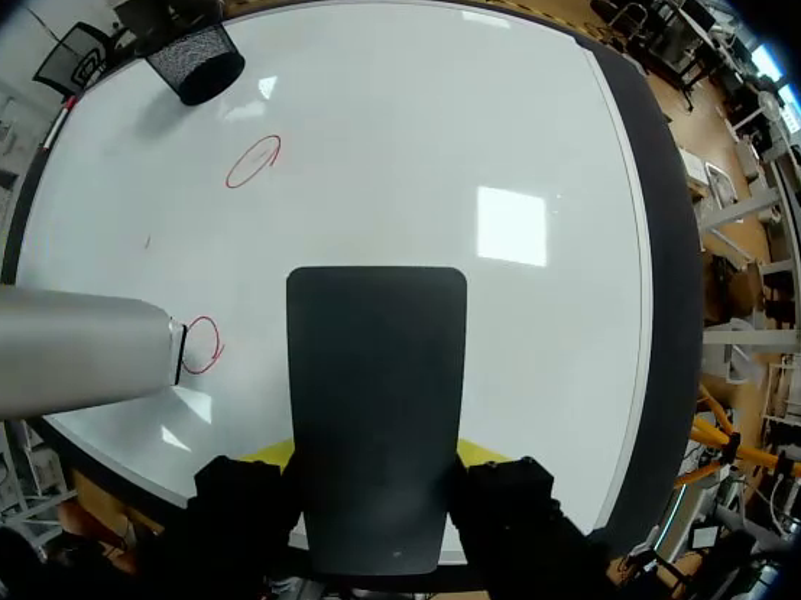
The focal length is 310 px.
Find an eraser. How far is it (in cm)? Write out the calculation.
Pixel: (378, 399)
Opposite edges: (292, 421), (459, 421)
Size in the image = 459 - 292 = 167 px
Real size ~ 5.2 cm
Depth = focal length * real size / size in the image = 310 * 5.2 / 167 = 9.7 cm
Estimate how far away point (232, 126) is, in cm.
21.3
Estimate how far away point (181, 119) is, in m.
0.219
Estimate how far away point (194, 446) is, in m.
0.211
